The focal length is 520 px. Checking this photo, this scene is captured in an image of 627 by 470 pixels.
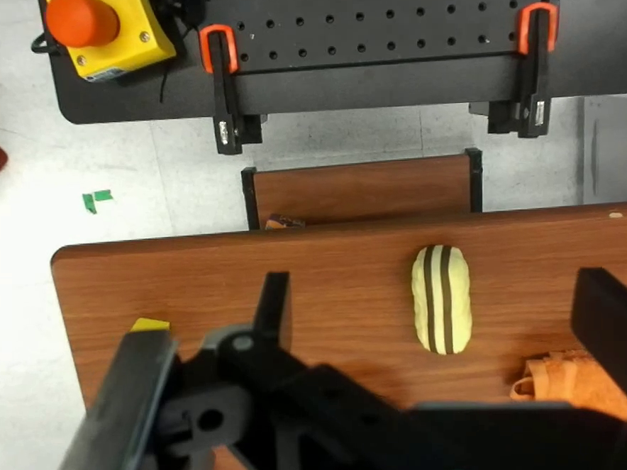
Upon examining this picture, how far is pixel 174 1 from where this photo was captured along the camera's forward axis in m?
0.459

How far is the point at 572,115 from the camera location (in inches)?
44.02

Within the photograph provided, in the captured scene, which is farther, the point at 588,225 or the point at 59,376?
the point at 59,376

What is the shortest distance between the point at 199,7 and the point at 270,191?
73.2 cm

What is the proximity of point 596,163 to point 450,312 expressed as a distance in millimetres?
753

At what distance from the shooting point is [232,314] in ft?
1.604

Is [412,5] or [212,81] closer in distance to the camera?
[412,5]

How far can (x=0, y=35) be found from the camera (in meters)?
1.181

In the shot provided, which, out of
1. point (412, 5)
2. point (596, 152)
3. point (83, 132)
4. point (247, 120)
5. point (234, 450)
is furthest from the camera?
point (83, 132)

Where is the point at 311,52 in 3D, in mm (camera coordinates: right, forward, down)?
(-2, 459, -161)

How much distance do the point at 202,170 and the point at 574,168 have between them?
0.855 metres

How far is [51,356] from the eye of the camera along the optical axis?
142.8 cm

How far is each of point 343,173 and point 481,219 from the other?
70.6 centimetres

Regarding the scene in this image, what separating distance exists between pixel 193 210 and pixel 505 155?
0.742 m

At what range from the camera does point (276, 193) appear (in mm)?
1185

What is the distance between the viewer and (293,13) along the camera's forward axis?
45.2cm

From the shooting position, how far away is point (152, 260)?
1.581 ft

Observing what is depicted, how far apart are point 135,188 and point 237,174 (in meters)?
0.250

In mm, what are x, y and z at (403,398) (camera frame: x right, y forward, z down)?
(89, 505, 160)

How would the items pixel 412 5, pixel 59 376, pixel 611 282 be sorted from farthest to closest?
pixel 59 376 → pixel 412 5 → pixel 611 282

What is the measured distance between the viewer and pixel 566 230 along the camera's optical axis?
1.478 ft

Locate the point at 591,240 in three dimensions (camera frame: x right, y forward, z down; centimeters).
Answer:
(24.7, 45.1, 0.5)
